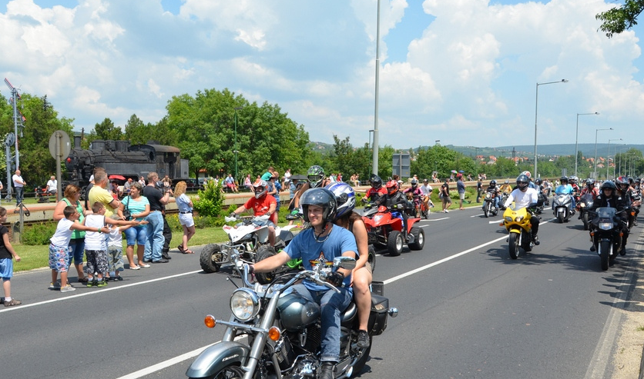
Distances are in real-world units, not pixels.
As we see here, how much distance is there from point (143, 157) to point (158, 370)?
39948mm

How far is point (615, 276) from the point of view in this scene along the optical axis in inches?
448

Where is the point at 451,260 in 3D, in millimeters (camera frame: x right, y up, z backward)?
(2801, -1540, -13357)

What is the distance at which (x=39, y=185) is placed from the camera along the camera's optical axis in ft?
179

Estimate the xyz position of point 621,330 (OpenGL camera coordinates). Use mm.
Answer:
(3663, -1726, -7491)

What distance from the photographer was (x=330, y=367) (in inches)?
184

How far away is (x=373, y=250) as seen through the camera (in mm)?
11471

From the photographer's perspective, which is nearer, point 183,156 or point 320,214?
point 320,214

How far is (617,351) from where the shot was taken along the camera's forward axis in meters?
6.61

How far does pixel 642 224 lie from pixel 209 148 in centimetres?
5876

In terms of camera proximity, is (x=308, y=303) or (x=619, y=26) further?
(x=619, y=26)

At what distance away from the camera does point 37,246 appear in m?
16.5

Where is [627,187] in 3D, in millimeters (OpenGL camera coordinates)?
(6998, 52, -14078)

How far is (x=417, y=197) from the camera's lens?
75.6ft

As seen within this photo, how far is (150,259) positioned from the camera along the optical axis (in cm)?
1321

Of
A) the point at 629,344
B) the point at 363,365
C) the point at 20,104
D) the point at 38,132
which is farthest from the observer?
the point at 20,104

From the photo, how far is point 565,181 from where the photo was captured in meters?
25.3

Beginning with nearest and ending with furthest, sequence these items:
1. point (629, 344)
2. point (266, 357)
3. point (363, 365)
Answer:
point (266, 357) < point (363, 365) < point (629, 344)

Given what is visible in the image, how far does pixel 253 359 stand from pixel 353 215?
191cm

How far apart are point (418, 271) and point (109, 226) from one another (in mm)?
5796

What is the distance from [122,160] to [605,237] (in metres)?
35.9

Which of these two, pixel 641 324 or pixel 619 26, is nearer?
pixel 641 324

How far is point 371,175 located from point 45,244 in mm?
9242
